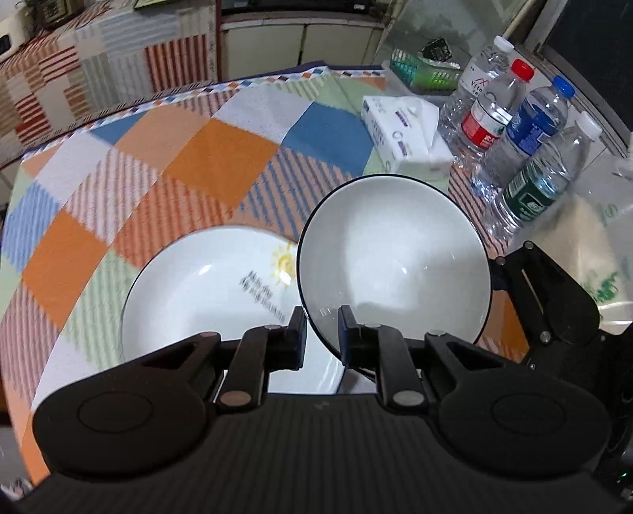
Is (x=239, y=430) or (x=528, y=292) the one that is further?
(x=528, y=292)

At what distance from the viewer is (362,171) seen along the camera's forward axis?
39.9cm

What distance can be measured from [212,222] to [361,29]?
127.1 cm

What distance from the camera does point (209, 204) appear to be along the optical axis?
0.341 meters

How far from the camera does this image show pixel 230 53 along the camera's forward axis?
1005mm

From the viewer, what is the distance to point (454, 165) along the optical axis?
44.3 centimetres

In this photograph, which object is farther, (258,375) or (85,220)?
(85,220)

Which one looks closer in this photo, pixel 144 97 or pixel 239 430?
pixel 239 430

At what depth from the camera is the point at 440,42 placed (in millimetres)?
436

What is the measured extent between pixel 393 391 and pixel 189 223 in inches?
12.55

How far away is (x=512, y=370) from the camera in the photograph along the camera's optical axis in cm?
6.3

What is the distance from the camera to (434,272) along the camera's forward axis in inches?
7.68

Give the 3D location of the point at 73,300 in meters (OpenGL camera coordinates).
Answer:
(-0.294, -0.068, -0.256)

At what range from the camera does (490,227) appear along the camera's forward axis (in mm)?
385

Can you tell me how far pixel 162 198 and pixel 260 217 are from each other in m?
0.133

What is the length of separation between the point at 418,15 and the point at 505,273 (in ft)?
3.384

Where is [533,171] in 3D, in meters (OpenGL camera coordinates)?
(0.258, 0.088, -0.282)

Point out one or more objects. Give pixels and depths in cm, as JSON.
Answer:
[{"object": "bench", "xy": [221, 158], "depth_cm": 37.5}, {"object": "bowl", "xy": [395, 261], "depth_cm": 20.4}, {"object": "plate", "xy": [197, 301], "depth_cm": 26.4}, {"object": "green basket", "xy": [423, 69], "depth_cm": 39.1}, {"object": "tissue pack", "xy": [403, 130], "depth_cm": 37.2}]
